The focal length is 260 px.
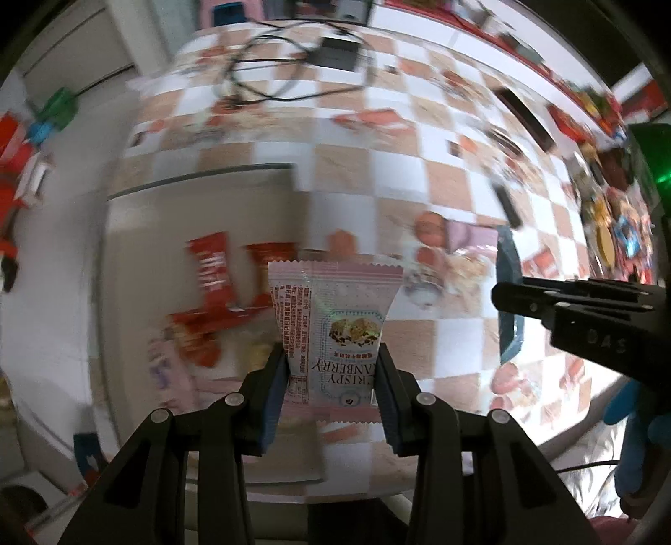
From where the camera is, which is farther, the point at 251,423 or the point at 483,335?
the point at 483,335

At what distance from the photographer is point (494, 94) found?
0.310m

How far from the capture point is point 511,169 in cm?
27.7

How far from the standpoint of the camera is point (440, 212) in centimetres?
24.9

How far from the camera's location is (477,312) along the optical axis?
238mm

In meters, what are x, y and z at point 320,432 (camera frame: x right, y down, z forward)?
(-0.008, 0.129, 0.203)

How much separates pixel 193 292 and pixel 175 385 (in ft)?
0.287

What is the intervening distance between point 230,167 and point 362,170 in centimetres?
13.5

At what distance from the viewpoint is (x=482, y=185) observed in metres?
0.264

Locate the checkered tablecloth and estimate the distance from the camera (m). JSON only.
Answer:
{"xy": [440, 176], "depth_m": 0.256}

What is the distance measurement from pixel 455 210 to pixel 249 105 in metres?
0.272

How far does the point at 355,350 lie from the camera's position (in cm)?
9.9

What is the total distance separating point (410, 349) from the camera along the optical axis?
0.736 feet

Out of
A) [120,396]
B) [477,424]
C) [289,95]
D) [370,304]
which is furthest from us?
[289,95]

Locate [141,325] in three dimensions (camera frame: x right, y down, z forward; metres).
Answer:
(-0.177, 0.037, 0.194)

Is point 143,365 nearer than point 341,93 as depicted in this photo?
Yes

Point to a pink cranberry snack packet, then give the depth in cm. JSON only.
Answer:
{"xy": [336, 331], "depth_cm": 9.7}

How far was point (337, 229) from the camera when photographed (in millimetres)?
233

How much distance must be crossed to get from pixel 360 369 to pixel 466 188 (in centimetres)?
26.4
